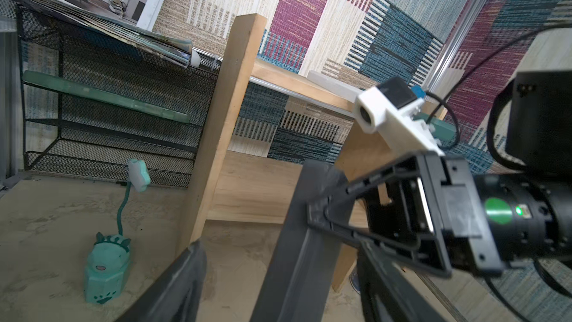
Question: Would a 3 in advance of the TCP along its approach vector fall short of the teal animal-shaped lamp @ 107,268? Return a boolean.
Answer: true

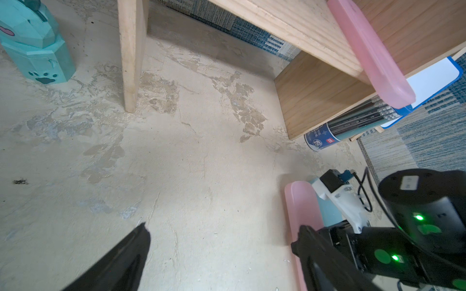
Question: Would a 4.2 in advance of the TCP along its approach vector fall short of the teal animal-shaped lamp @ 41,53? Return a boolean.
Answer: true

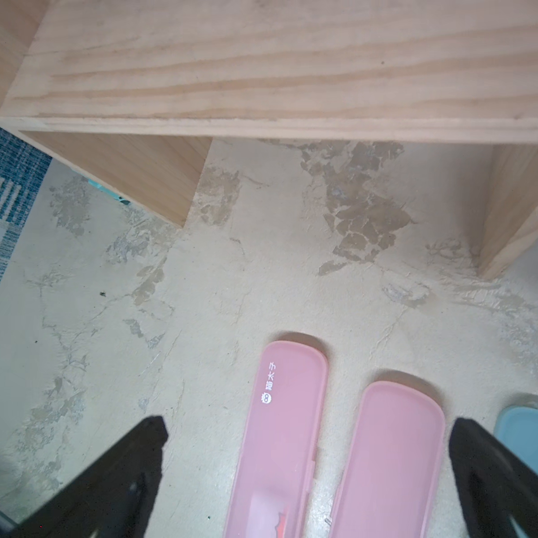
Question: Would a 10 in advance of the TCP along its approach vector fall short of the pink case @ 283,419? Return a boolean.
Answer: false

